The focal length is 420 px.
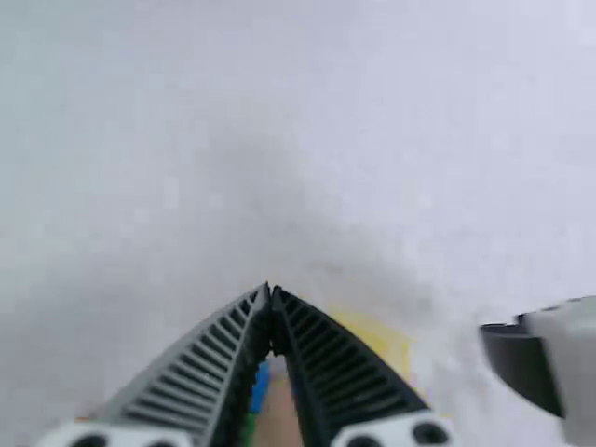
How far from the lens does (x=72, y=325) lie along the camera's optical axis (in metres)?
0.179

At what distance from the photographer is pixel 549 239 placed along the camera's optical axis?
0.231 m

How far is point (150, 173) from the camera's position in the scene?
0.211 metres

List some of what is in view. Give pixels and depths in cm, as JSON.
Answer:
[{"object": "yellow triangle", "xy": [377, 339], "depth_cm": 19.9}]

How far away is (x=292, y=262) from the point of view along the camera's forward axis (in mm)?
207

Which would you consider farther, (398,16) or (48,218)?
(398,16)

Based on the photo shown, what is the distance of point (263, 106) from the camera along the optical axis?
9.35 inches

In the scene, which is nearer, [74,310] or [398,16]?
[74,310]

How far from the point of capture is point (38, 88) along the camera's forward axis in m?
0.216

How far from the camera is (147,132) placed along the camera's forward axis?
219 millimetres

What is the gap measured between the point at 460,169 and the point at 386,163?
4.2cm

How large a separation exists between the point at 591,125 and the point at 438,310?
0.167 meters

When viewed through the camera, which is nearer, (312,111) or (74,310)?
(74,310)

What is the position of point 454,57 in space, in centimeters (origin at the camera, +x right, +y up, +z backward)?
(10.5, 10.1, -26.8)

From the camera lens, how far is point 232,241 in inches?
8.08

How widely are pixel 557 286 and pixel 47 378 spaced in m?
0.246

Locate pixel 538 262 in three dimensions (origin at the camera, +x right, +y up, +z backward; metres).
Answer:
(0.133, -0.023, -0.225)

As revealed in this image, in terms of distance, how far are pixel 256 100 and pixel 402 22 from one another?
0.113 meters
